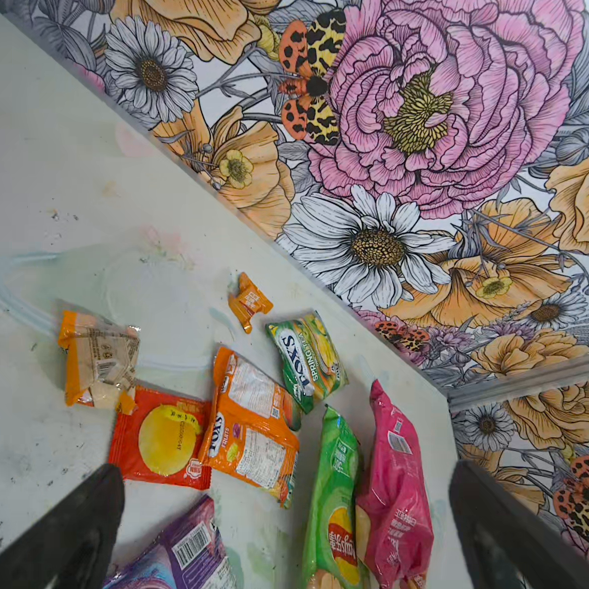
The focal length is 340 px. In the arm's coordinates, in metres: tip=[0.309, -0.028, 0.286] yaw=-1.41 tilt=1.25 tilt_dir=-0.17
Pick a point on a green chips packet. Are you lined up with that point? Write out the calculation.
Green chips packet: at (313, 372)
Spot straight below the gripper: (28, 539)
Error right in the image ~ 0.293 m
Error up in the image ~ 0.207 m
Image right, in the arm's axes = (cos(yaw), sin(yaw)) = (cos(-1.41), sin(-1.41)) = (0.160, -0.987)
Image up, in the arm's axes = (-sin(yaw), cos(yaw)) = (0.987, 0.160)
Move = error right * image right + error up * image up = 0.293 * (0.160, -0.987) + 0.207 * (0.987, 0.160) = (0.251, -0.256) m
Goal = tip + move = (0.309, -0.028) + (0.251, -0.256) = (0.560, -0.284) m
Length of the move = sqrt(0.251**2 + (-0.256)**2) = 0.359 m
Lined up (within 0.02 m)? 0.359 >= 0.02, so no
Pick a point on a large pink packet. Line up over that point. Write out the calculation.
Large pink packet: at (394, 525)
Spot straight below the gripper: (28, 539)
Error right in the image ~ 0.393 m
Error up in the image ~ 0.023 m
Image right, in the arm's axes = (cos(yaw), sin(yaw)) = (cos(-1.41), sin(-1.41)) = (0.160, -0.987)
Image up, in the arm's axes = (-sin(yaw), cos(yaw)) = (0.987, 0.160)
Move = error right * image right + error up * image up = 0.393 * (0.160, -0.987) + 0.023 * (0.987, 0.160) = (0.086, -0.384) m
Goal = tip + move = (0.309, -0.028) + (0.086, -0.384) = (0.395, -0.412) m
Length of the move = sqrt(0.086**2 + (-0.384)**2) = 0.394 m
Lined up before moving (within 0.02 m)? 0.394 >= 0.02, so no
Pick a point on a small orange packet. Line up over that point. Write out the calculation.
Small orange packet: at (249, 449)
Spot straight below the gripper: (28, 539)
Error right in the image ~ 0.176 m
Error up in the image ~ 0.082 m
Image right, in the arm's axes = (cos(yaw), sin(yaw)) = (cos(-1.41), sin(-1.41)) = (0.160, -0.987)
Image up, in the arm's axes = (-sin(yaw), cos(yaw)) = (0.987, 0.160)
Move = error right * image right + error up * image up = 0.176 * (0.160, -0.987) + 0.082 * (0.987, 0.160) = (0.109, -0.161) m
Goal = tip + move = (0.309, -0.028) + (0.109, -0.161) = (0.418, -0.189) m
Length of the move = sqrt(0.109**2 + (-0.161)**2) = 0.194 m
Lined up before moving (within 0.02 m)? 0.194 >= 0.02, so no
